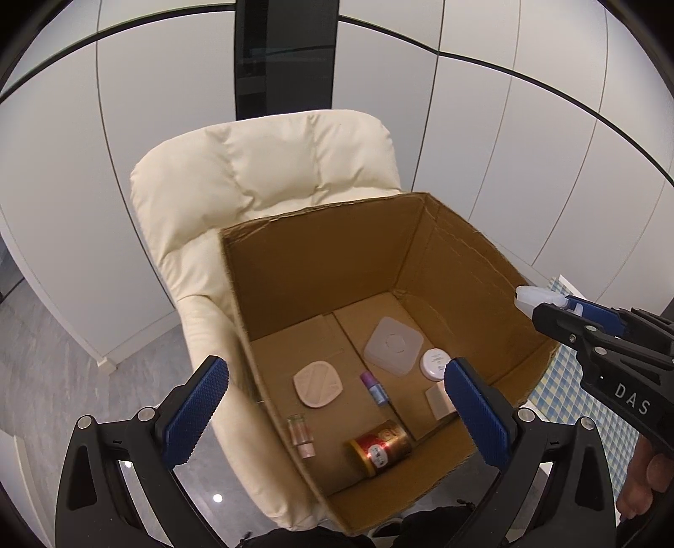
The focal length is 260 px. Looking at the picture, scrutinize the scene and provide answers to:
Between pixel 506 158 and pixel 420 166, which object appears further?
pixel 420 166

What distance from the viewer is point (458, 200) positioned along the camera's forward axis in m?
1.360

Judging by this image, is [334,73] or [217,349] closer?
[217,349]

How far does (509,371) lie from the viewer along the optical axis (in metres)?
0.288

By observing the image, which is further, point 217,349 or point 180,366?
point 180,366

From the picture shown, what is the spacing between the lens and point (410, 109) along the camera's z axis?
3.544ft

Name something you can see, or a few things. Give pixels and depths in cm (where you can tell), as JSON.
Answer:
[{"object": "small glass vial", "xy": [301, 434]}, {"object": "tan block", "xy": [440, 401], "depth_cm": 32.7}, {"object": "small purple-and-blue tube", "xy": [374, 388], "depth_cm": 35.1}, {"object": "gold-and-red can", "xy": [380, 447], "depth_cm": 25.5}, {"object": "open cardboard box", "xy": [316, 253], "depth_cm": 33.1}, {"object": "white round jar", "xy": [436, 363], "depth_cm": 38.4}]

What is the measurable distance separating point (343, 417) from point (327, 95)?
0.963m

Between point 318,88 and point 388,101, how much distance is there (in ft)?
1.390

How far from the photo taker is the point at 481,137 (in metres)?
1.042

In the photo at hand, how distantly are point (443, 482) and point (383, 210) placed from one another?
0.792m

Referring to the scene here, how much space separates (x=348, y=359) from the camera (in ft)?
1.287

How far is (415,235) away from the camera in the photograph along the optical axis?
40.4 cm

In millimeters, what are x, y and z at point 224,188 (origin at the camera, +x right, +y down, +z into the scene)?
(-178, -156, 370)

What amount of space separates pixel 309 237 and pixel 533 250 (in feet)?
4.581

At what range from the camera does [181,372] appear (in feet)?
2.509

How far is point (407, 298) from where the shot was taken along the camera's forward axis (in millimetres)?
473

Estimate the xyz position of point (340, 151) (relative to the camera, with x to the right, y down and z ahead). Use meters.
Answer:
(0.010, -0.261, 0.458)
